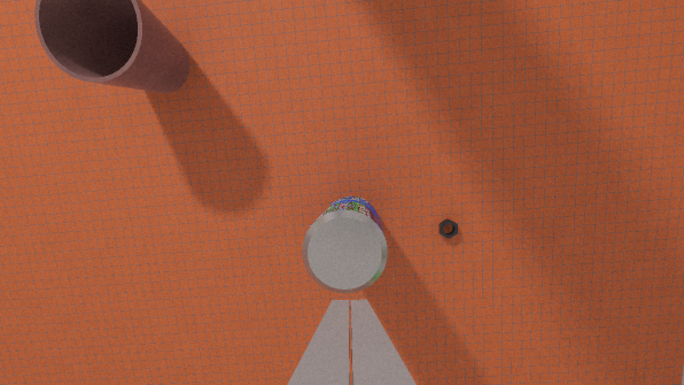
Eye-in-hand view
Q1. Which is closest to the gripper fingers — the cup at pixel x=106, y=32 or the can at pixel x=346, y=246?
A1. The can.

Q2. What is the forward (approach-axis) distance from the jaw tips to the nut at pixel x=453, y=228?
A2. 9.1 inches.

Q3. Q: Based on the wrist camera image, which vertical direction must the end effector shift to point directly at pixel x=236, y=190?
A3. Up.

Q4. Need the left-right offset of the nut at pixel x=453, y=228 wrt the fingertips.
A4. Right by 4.0 inches.

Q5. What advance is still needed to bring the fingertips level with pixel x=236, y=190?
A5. 9.6 inches.

